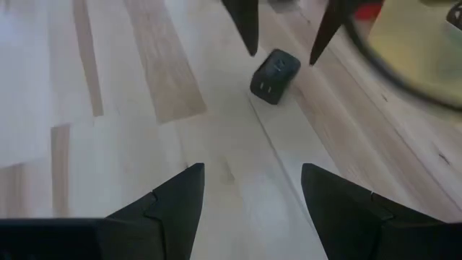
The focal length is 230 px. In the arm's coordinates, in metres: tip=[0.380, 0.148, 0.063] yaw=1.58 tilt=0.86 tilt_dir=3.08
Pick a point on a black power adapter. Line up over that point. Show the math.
Black power adapter: at (275, 73)
Spot straight below the gripper: (237, 205)
Error right in the image ~ 0.031 m
Error up in the image ~ 0.109 m
Image right, in the arm's axes = (cos(yaw), sin(yaw)) = (cos(1.58), sin(1.58)) = (-0.009, 1.000)
Image up, in the arm's axes = (-sin(yaw), cos(yaw)) = (-1.000, -0.009)
Move = error right * image right + error up * image up = 0.031 * (-0.009, 1.000) + 0.109 * (-1.000, -0.009) = (-0.109, 0.030) m
New position = tip + move = (0.380, 0.148) + (-0.109, 0.030) = (0.271, 0.178) m
Length of the move = sqrt((-0.109)**2 + 0.030**2) = 0.113 m
Lined up to begin with (within 0.02 m)? 0.113 >= 0.02, so no
